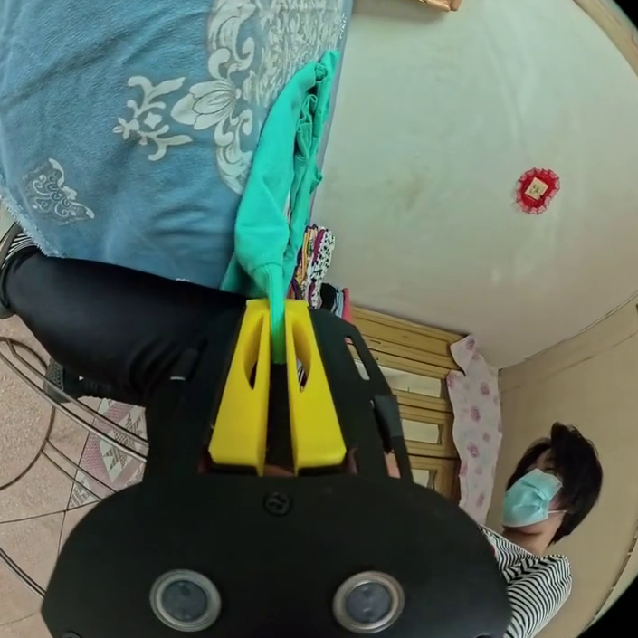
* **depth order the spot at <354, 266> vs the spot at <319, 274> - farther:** the spot at <354, 266>
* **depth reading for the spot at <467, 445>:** 2.63 meters
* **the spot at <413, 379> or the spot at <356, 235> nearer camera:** the spot at <356, 235>
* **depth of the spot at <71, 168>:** 0.16 meters
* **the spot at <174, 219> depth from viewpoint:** 0.25 meters
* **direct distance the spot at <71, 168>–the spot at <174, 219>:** 0.15 meters
